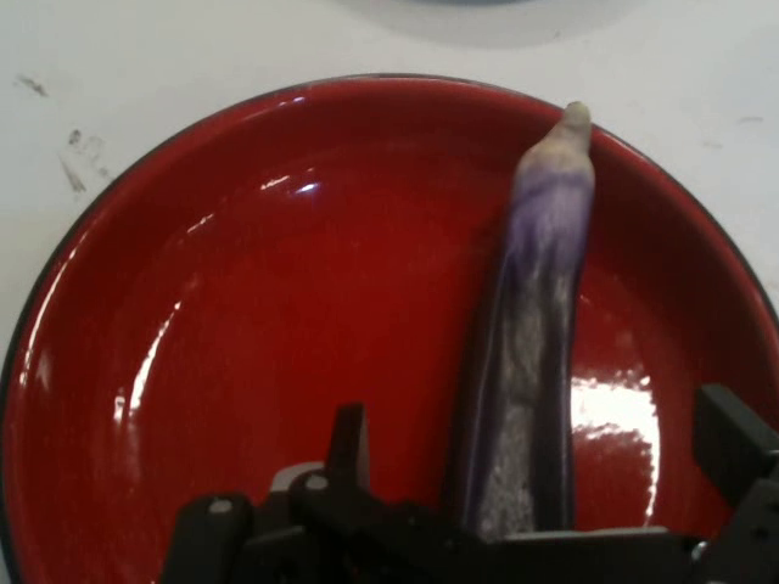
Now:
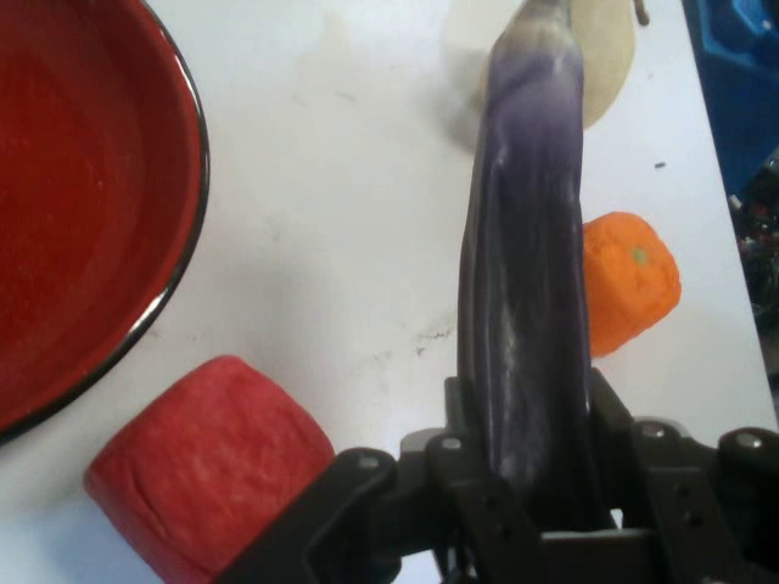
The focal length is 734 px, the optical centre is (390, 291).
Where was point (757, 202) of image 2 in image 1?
out of view
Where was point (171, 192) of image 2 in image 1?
[710, 288]
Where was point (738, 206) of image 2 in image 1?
out of view
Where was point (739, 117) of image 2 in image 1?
out of view
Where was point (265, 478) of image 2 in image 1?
out of view
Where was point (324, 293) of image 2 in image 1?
out of view
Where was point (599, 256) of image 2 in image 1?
out of view
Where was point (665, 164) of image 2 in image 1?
out of view
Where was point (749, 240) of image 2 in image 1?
out of view
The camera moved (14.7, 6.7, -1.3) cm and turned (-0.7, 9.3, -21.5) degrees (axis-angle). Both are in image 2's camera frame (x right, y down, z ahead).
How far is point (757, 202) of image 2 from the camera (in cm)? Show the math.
In image 1: out of view, so can't triangulate
Estimated depth ≈ 76.4 cm
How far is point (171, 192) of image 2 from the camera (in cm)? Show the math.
In image 1: (710, 288)
Lens distortion: small
Without the rotation = (710, 288) rotated by (0.7, -9.3, 21.5) degrees = (561, 369)
Shift in x = 561 - 171 = 390 px
Pixels from centre = 561 - 390 = 171 px
Depth = (focal length · move right - pixels from centre · move ahead) / shift = (734 · 14.7 - 171 · (-1.3)) / 390 = (10789.8 - (-222.3)) / 390 = 11012.1 / 390 = 28.2 cm
